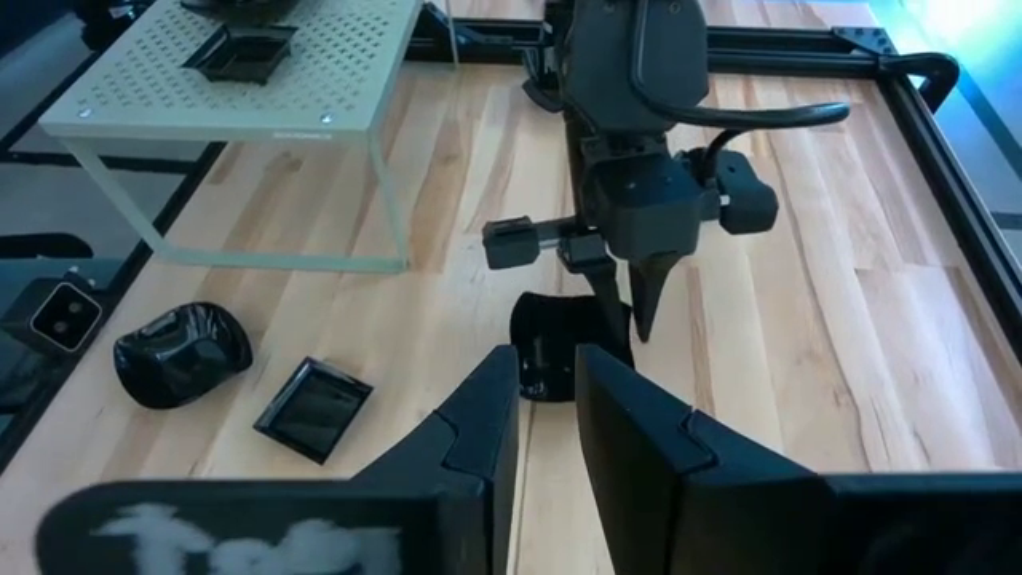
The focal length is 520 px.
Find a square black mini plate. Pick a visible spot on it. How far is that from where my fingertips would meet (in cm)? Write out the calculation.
Where the fingertips would meet: at (558, 372), depth ≈ 10.9 cm
Square black mini plate: at (310, 412), depth ≈ 36.6 cm
Forward = object depth − fingertip depth = 36.6 − 10.9 = 25.7 cm
Right of the fingertips ≈ -15.0 cm
Down from the fingertips ≈ 7.3 cm
Distance = √(forward² + right² + down²) = √(25.7² + (-15.0)² + 7.3²) = 30.6 cm
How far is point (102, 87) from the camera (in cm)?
36.8
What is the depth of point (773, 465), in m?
0.060
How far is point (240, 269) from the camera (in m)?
0.462
